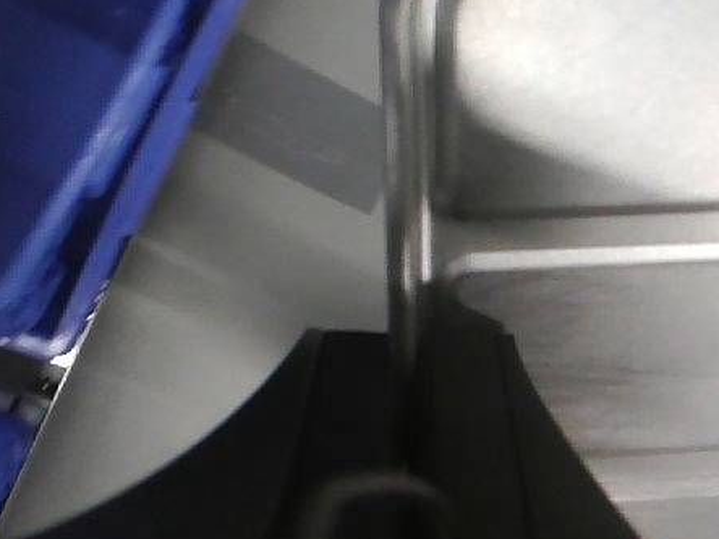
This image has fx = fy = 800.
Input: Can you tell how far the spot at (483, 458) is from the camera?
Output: 8.0 cm
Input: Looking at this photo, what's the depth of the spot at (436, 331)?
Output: 10.5 cm
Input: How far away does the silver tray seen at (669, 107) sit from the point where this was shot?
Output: 12.4 cm
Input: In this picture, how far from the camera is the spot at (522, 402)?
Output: 9.3 cm
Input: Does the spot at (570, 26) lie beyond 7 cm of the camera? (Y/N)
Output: Y
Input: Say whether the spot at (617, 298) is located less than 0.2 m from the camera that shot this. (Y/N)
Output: Y
